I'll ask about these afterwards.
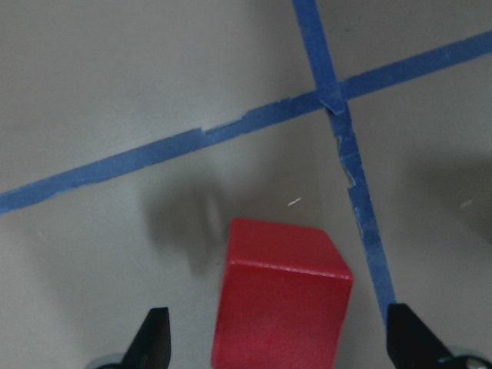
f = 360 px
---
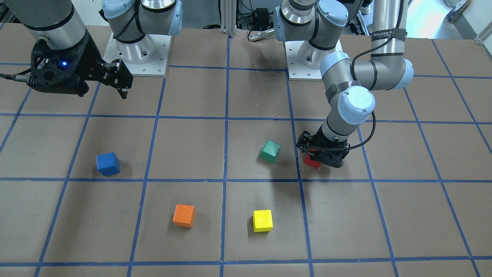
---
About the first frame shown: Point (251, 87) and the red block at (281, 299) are 9.4 centimetres apart.
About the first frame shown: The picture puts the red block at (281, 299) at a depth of 13.5 centimetres.
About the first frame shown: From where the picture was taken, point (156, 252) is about 18.2 centimetres away.
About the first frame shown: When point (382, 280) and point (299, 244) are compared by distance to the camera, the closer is point (299, 244).
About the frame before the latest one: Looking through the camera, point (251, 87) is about 16.5 centimetres away.
